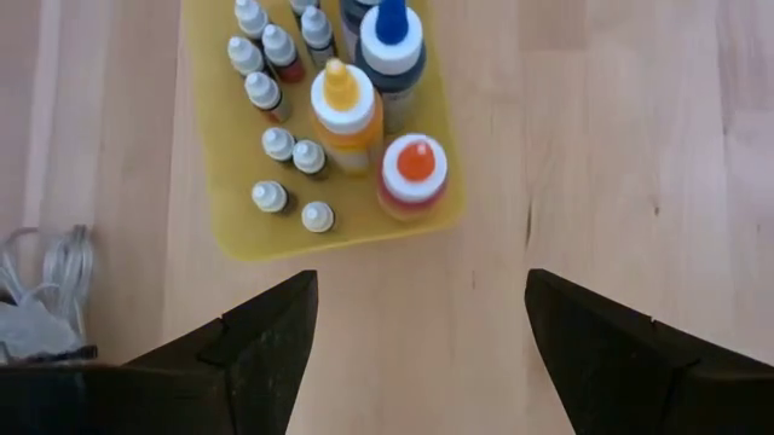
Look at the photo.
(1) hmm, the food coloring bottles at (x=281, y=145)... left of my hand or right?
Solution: left
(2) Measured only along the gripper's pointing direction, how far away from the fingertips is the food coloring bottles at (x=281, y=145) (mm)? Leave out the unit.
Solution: 127
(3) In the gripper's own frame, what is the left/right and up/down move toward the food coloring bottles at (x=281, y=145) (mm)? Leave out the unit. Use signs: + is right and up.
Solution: -73, 20
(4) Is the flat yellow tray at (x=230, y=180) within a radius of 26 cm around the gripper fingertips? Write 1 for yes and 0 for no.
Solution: 1
